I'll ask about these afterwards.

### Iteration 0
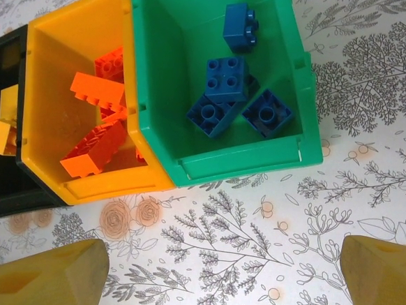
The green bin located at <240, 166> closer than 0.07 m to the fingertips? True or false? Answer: false
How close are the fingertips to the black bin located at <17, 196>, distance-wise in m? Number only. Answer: 0.281

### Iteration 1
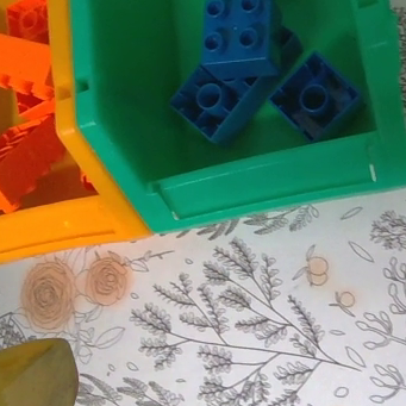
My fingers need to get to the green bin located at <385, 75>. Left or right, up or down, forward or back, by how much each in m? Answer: right: 0.038; up: 0.038; forward: 0.086

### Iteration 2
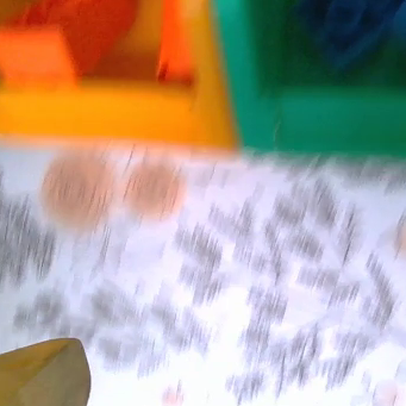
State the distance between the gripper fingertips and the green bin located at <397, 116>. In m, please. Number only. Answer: 0.096
